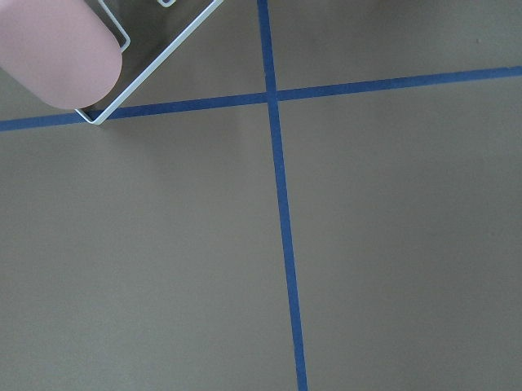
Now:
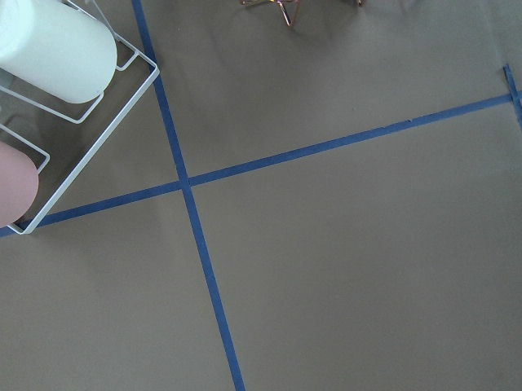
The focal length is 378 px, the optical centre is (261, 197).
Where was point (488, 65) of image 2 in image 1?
out of view
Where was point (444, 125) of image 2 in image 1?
out of view
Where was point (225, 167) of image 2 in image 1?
[320, 85]
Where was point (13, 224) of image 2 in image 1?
[82, 111]
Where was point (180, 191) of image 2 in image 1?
[266, 105]
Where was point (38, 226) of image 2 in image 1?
[109, 119]
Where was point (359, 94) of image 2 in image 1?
[489, 23]
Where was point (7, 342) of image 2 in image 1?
[65, 234]
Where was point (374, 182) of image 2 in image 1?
[483, 130]
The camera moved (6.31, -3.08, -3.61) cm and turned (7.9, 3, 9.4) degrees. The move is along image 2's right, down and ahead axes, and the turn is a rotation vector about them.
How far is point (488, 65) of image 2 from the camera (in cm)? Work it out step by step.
Match in image 1: out of view, so can't triangulate
Depth: about 45.1 cm
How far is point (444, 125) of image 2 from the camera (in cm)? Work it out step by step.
Match in image 1: out of view, so can't triangulate
Depth: about 44.2 cm
